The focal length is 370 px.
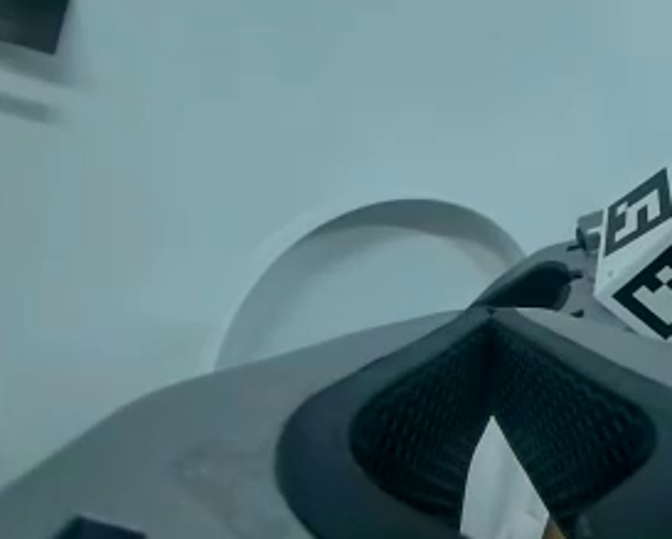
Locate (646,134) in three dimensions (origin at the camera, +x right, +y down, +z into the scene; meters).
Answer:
(0.584, -0.225, 0.512)

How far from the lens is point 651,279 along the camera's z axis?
0.506 feet

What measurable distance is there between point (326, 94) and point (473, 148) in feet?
0.73

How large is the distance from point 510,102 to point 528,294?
13.14 inches

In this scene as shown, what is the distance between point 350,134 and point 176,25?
24.9cm

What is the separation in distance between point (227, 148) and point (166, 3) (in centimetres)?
18.7

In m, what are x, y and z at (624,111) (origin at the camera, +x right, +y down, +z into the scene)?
(0.508, -0.257, 0.488)

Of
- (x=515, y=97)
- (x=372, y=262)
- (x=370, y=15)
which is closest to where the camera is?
(x=372, y=262)

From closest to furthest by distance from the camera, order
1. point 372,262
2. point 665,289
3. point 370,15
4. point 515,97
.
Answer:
1. point 665,289
2. point 372,262
3. point 370,15
4. point 515,97

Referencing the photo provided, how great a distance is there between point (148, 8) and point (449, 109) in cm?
40.3

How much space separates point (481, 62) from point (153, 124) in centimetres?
43.3

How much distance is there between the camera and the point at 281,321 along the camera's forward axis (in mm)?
345

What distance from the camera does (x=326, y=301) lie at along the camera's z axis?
1.148 ft

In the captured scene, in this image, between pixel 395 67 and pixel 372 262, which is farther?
pixel 395 67

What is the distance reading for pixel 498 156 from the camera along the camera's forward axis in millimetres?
494

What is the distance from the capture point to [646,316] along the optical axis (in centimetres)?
16.7

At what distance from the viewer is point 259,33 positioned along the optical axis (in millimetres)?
400

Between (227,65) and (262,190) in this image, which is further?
(262,190)

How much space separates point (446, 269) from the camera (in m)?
0.37

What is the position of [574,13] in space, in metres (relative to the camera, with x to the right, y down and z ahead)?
(0.366, -0.400, 0.410)

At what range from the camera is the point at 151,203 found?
0.45 meters

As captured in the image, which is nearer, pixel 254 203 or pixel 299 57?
pixel 299 57

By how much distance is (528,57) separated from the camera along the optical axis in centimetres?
43.9
